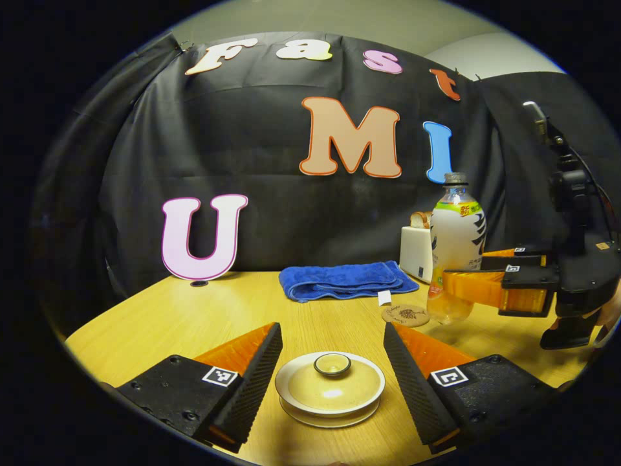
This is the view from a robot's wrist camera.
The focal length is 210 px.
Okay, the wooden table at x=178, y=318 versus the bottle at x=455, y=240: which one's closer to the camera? The bottle.
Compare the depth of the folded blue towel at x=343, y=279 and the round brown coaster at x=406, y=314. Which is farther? That's the folded blue towel.
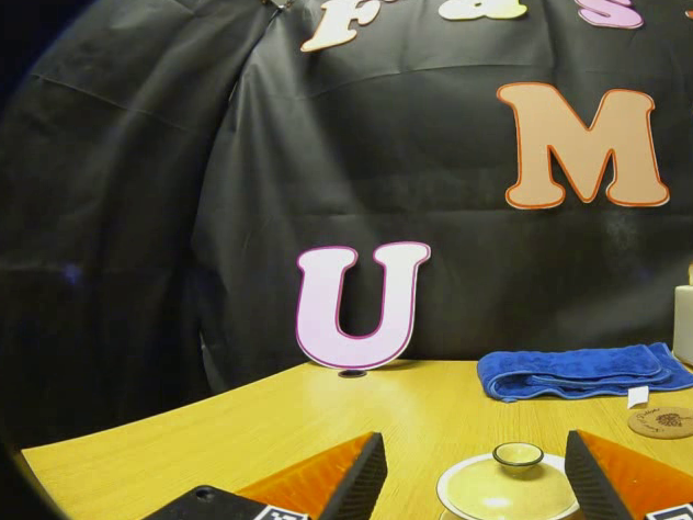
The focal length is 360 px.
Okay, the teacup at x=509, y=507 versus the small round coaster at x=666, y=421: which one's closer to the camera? The teacup.
